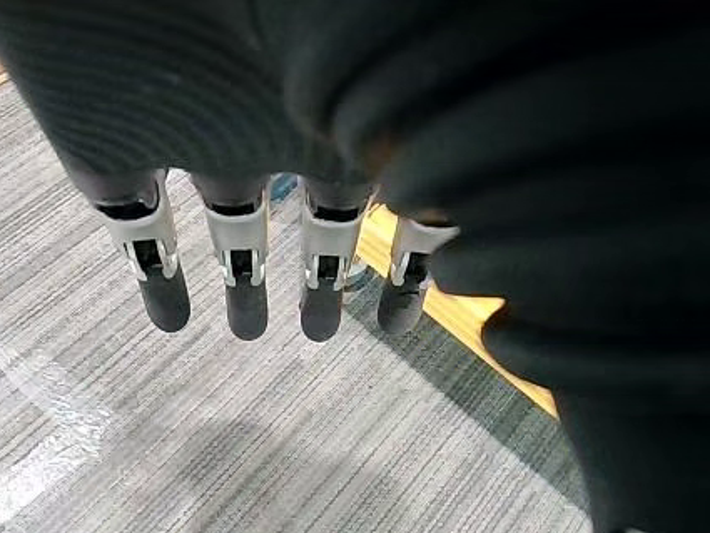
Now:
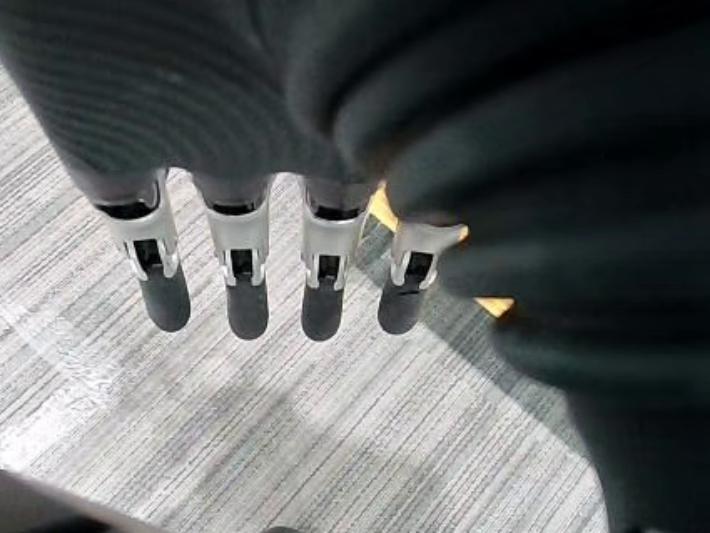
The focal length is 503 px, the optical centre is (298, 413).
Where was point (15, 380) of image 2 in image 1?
[3, 426]
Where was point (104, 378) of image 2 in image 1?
[96, 425]
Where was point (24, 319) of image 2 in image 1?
[15, 364]
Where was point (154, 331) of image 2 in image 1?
[150, 375]
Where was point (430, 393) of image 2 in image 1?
[427, 442]
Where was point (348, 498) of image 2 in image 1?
out of view
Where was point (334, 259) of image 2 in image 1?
on the gripper
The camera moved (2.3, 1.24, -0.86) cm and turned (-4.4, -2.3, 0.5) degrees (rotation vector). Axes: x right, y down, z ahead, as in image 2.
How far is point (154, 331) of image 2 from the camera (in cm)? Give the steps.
In image 1: (150, 375)
Lens distortion: small
Without the rotation = (150, 375) rotated by (4.4, 2.3, -0.5) degrees = (170, 338)
Disparity in x = 170 - 154 = 16 px
Pixels from centre = 170 - 298 = -128 px
Depth = (focal length * move right - pixels from centre * move ahead) / disparity = (503 * 2.3 - (-128) * (-0.86)) / 16 = (1156.9 - 110.08) / 16 = 1046.82 / 16 = 65.4 cm
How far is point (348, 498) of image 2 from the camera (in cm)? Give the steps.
In image 1: out of view, so can't triangulate
Depth: about 61.0 cm
